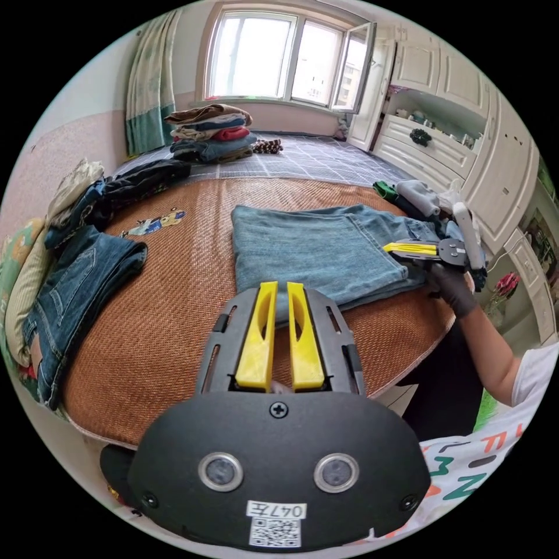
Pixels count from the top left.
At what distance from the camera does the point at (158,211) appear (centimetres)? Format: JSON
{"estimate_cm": 43.7}
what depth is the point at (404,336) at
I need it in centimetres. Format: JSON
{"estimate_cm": 29.7}
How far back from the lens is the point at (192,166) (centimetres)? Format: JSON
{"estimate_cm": 68.7}
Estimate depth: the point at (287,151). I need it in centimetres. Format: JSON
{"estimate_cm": 112.8}
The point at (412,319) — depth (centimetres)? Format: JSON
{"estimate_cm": 32.4}
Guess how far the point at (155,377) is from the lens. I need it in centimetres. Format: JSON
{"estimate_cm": 17.9}
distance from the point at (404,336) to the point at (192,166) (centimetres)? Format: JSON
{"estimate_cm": 115.6}
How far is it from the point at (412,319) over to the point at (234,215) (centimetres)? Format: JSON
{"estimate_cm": 51.4}
